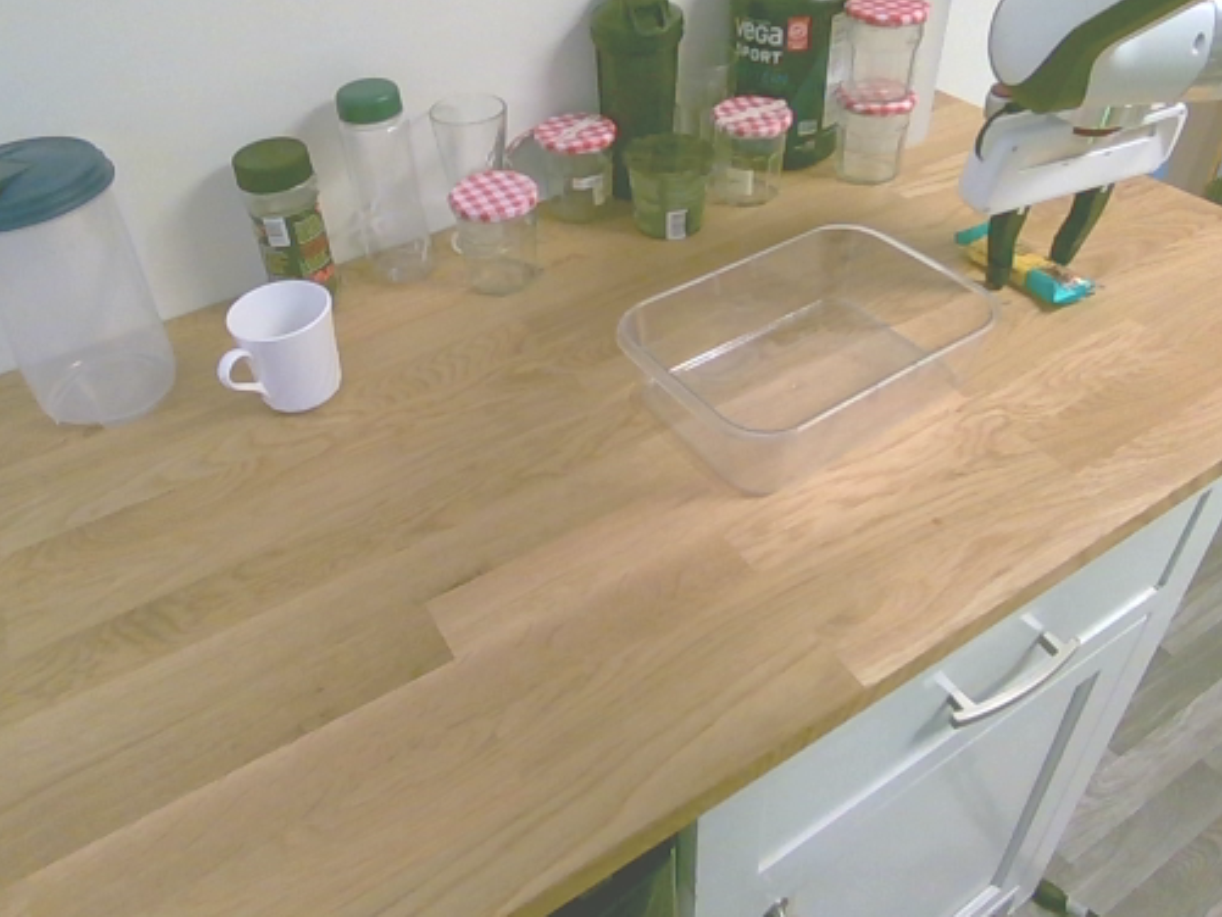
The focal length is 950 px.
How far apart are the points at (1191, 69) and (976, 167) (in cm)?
17.8
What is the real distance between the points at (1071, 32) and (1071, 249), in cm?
34.5
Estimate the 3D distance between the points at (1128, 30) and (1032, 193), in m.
0.252
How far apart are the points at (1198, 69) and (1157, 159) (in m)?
0.233
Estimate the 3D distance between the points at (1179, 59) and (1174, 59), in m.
0.003
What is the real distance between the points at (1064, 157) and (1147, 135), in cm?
8.6
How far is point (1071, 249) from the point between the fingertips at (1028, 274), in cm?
4.2
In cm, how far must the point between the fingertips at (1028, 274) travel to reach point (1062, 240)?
4.3
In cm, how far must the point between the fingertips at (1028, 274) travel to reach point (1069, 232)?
5.0
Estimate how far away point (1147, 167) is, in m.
0.820
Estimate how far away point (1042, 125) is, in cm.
75.1
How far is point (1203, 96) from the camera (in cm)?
63.3
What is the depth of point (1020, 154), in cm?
75.7
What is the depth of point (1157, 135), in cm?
80.0
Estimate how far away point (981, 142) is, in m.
0.755
